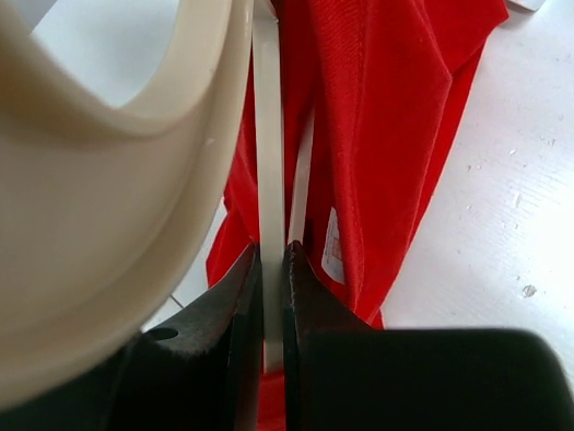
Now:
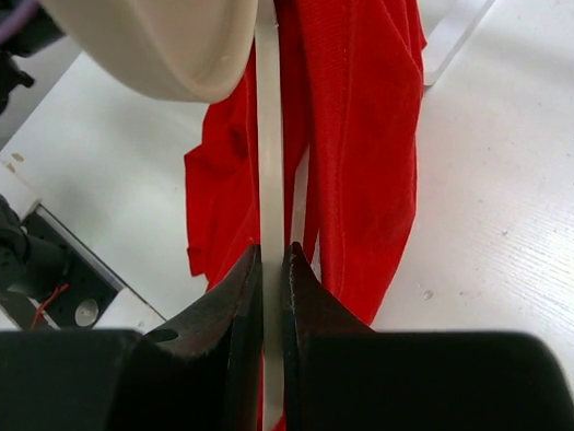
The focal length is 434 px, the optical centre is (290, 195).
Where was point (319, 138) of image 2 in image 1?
moved
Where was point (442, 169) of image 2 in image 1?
[547, 122]
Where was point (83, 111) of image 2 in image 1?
[81, 38]
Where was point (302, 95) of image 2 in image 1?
moved
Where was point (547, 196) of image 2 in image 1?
out of view
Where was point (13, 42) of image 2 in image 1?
moved
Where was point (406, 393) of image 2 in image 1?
on the gripper
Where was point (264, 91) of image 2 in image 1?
moved
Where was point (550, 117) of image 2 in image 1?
out of view
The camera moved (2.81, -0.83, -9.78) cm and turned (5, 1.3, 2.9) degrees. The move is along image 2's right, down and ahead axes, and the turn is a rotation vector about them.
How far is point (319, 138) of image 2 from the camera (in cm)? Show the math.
Match in image 1: it moved, so can't triangulate
Depth ≈ 14.3 cm
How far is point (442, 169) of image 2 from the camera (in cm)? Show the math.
Match in image 1: (547, 122)
Lens distortion: small
With the camera's turn undone = (547, 122) rotated by (-5, -1.3, -2.9) degrees = (528, 149)
Disparity in x = 528 − 442 = 86 px
Pixels from centre = 528 − 290 = 238 px
Depth = (focal length × move right − pixels from centre × move ahead) / disparity = (434 × 2.81 − 238 × (-9.78)) / 86 = (1219.54 − (-2327.64)) / 86 = 3547.18 / 86 = 41.2 cm
